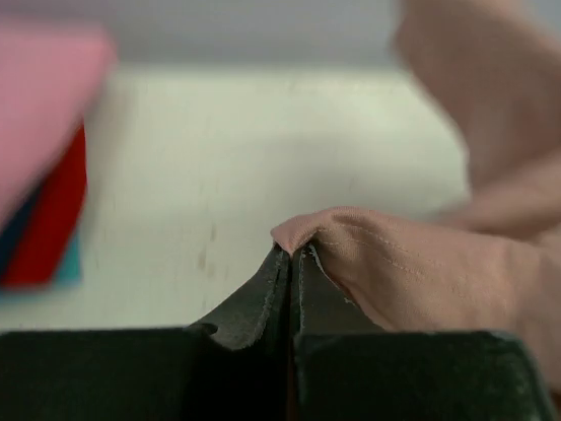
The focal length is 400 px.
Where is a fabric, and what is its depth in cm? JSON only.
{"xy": [32, 266], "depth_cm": 33.4}
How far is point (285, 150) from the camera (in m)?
0.498
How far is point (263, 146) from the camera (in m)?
0.493
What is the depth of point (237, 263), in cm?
41.3
